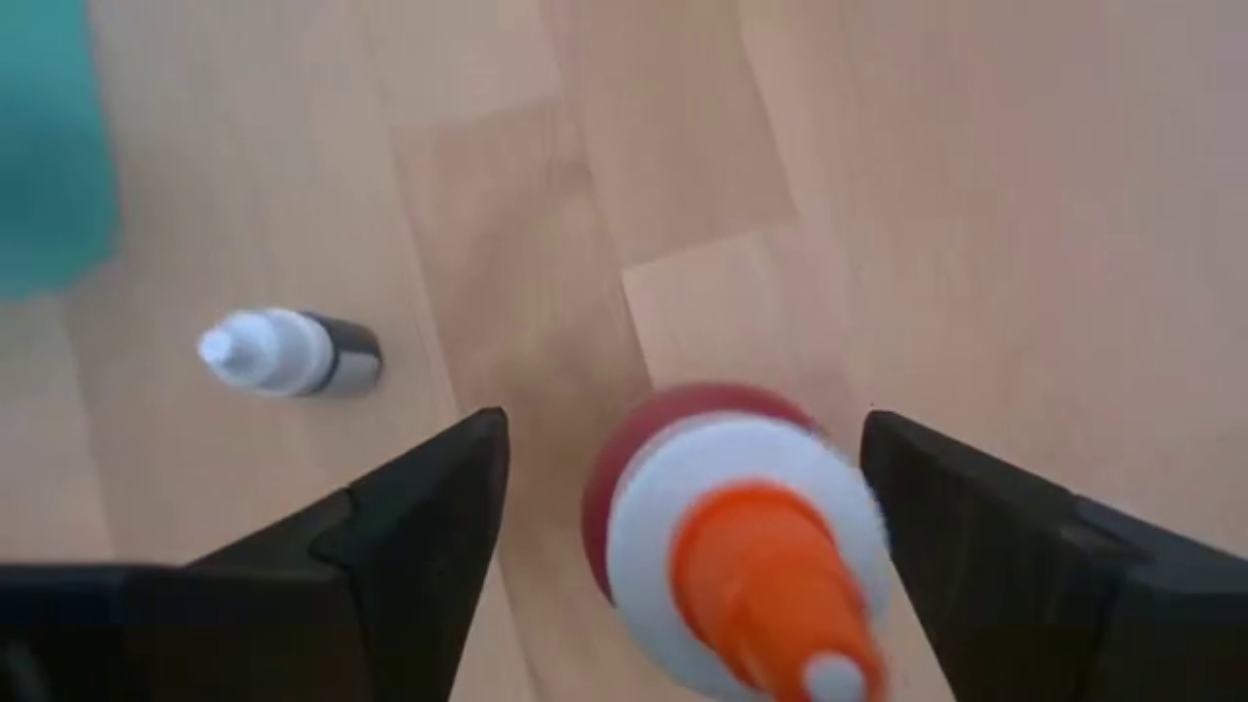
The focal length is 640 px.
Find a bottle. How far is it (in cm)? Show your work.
Location: (279, 351)
Opposite edges: (289, 311), (289, 394)
Size in the image = 394 − 311 = 83 px
Physical size ≈ 1.7 cm
Depth = focal length × physical size / size in the image = 640 × 1.7 / 83 = 13.1 cm
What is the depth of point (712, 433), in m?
0.07
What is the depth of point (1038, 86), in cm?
15.9
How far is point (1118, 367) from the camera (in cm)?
15.1
